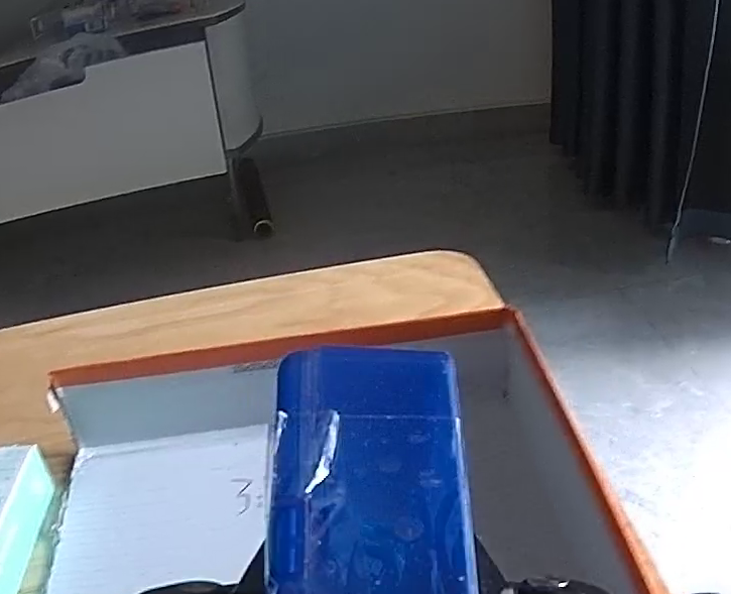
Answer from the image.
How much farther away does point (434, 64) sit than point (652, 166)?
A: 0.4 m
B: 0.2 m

A: 0.4 m

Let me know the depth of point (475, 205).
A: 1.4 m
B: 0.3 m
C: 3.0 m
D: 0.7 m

A: 1.4 m

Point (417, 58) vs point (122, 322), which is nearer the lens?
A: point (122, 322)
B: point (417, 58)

A: point (122, 322)

